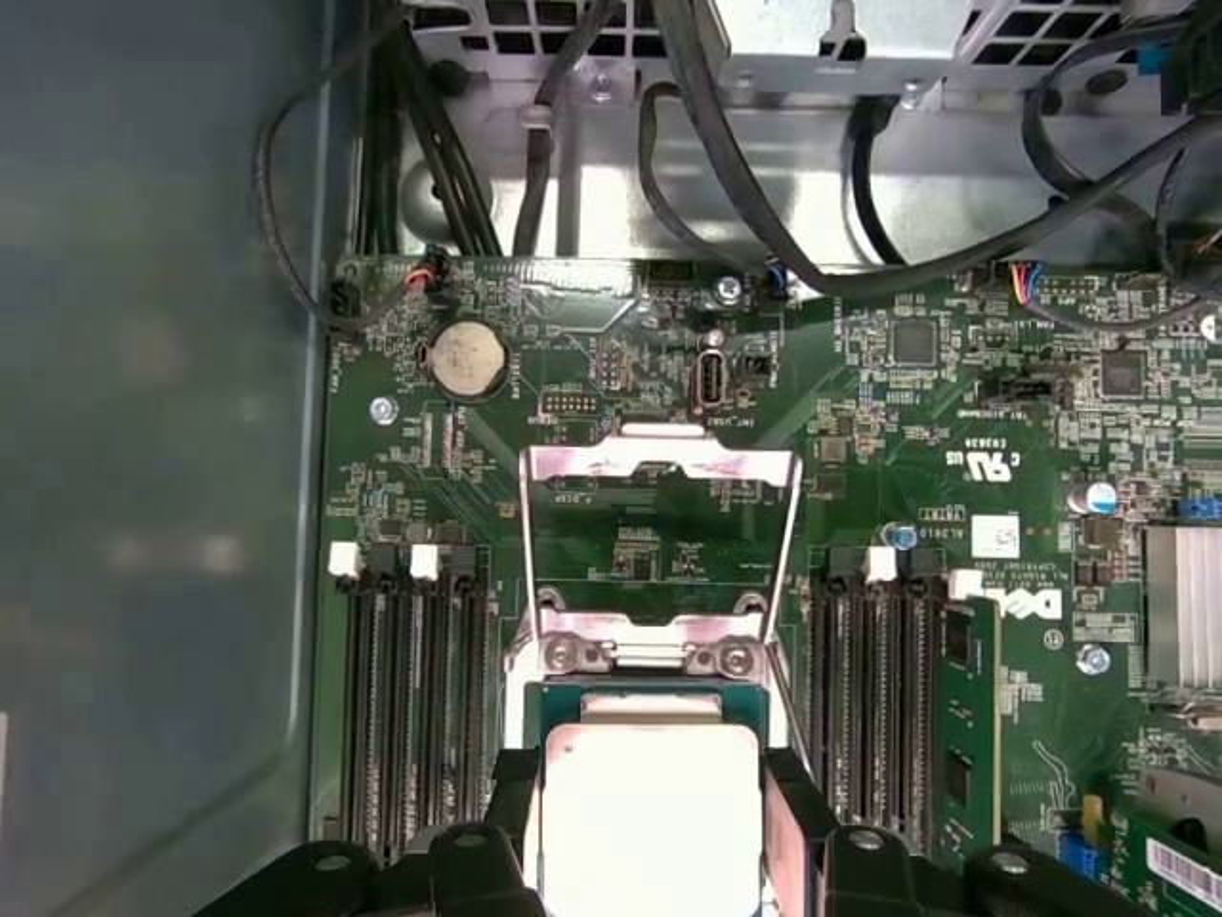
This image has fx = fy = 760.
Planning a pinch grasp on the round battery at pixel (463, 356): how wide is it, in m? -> around 0.023 meters
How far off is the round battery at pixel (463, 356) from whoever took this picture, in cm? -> around 20.3 centimeters
